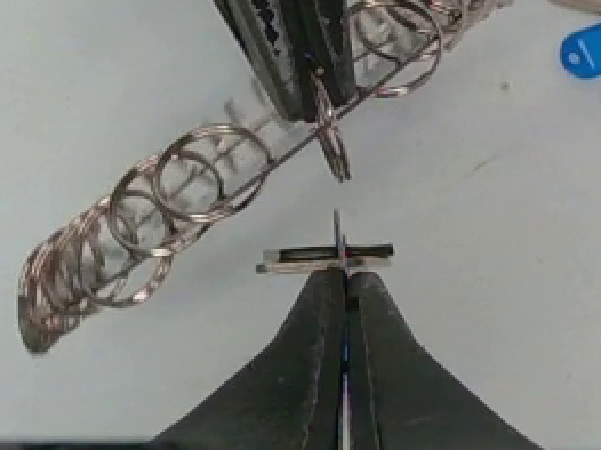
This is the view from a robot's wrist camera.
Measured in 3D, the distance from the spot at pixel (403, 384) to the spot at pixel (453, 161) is 0.287 m.
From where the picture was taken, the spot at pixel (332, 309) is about 0.121 m away.
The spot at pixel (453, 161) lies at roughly 0.373 m from the camera.
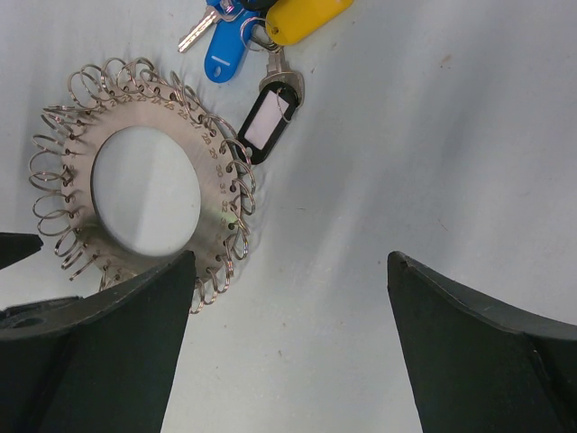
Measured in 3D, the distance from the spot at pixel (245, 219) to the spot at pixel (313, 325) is 0.075 m.
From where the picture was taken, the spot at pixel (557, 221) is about 0.165 m away.
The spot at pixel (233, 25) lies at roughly 0.186 m from the camera.
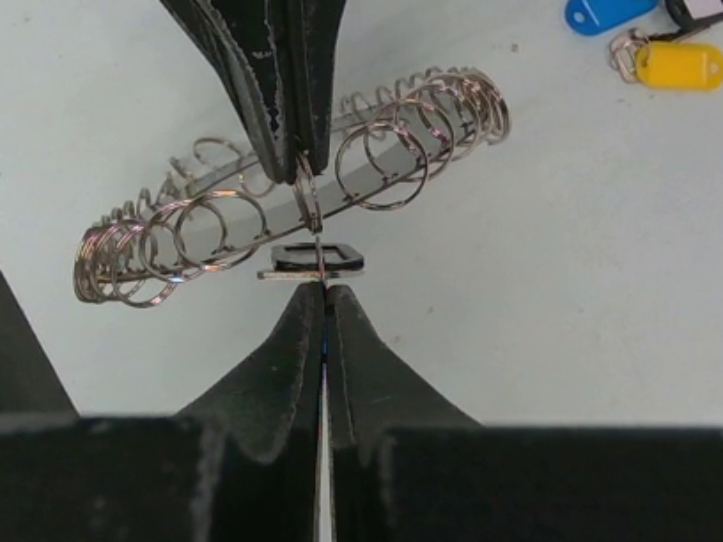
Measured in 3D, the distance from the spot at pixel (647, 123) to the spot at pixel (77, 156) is 0.261 m.
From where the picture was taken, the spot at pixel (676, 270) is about 0.335 m away.
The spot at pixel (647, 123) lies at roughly 0.330 m from the camera.
